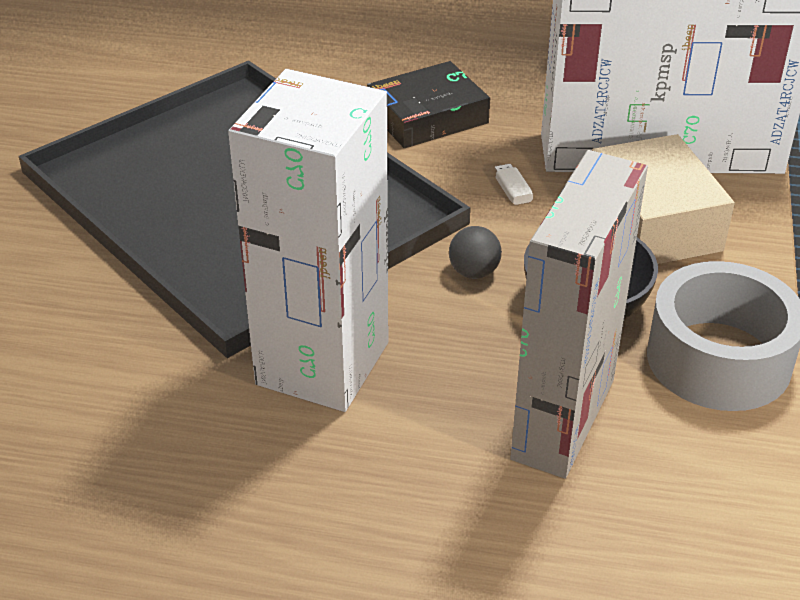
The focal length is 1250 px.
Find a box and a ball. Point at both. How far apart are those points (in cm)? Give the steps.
Box: pixel (677, 199), depth ≈ 94.3 cm
Ball: pixel (475, 252), depth ≈ 92.1 cm
Gap in the image plane ≈ 15.9 cm
Depth gap = 94.3 − 92.1 = 2.2 cm
Total distance = √(gap in the image plane² + depth gap²) = √(15.9² + 2.2²) = 16.1 cm
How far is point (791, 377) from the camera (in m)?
0.869
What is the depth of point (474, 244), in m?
0.921
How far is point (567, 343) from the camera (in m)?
0.726
